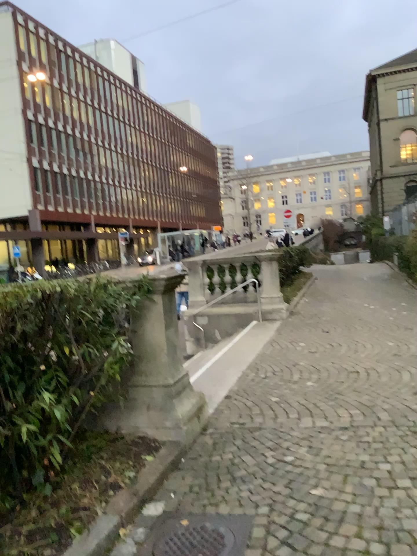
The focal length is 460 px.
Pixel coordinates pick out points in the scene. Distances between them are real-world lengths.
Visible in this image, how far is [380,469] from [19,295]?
2.57 meters

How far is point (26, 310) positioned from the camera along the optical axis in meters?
2.86

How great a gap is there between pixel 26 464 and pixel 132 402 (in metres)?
1.05

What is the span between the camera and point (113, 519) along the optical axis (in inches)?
108

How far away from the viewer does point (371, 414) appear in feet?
13.2

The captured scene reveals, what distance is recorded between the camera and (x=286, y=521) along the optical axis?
266 centimetres

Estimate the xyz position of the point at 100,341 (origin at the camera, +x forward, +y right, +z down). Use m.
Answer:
(3.39, -0.80, 0.51)

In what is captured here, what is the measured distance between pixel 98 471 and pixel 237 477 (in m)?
0.98

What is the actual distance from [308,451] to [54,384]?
193 centimetres

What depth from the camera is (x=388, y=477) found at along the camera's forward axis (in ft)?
9.73

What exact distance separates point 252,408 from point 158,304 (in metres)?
1.49

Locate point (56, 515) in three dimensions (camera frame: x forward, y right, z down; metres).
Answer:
(2.72, -0.89, 1.44)

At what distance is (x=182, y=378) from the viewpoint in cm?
414

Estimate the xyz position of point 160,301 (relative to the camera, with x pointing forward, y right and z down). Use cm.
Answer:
(395, -40, 26)

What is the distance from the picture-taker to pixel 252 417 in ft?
14.1

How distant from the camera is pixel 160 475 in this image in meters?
3.30

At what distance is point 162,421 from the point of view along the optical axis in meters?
3.90
